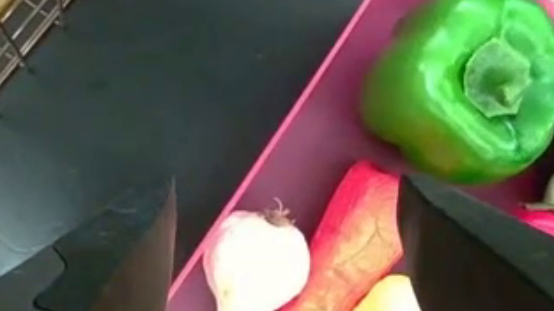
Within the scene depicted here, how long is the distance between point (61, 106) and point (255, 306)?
125 millimetres

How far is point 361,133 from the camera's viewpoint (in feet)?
0.92

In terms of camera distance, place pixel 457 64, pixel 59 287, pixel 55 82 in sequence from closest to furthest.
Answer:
pixel 59 287 < pixel 457 64 < pixel 55 82

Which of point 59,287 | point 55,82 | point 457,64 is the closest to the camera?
point 59,287

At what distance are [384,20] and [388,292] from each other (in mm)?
123

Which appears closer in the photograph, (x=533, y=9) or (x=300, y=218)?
(x=533, y=9)

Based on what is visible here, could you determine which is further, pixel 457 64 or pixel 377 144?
pixel 377 144

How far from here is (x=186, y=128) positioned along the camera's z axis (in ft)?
0.89

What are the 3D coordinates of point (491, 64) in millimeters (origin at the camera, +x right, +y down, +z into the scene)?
(80, -34, 218)

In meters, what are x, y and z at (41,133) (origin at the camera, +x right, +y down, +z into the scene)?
(-0.107, -0.010, 0.257)

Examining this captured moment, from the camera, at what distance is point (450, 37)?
0.714 ft

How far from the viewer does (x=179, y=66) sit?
273 mm

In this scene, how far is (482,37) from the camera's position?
21.8 cm

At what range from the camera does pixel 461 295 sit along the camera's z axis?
0.09 m

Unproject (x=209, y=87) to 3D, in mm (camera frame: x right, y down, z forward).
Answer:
(-33, -33, 275)

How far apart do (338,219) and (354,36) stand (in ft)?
0.29

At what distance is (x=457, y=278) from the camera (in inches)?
3.40

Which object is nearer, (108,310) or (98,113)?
(108,310)

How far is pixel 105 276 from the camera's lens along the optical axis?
6.8 centimetres

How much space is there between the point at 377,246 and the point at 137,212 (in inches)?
6.78

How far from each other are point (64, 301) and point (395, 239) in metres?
0.20

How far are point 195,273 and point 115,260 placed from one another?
0.627 feet

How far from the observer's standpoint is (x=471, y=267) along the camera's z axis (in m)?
0.08
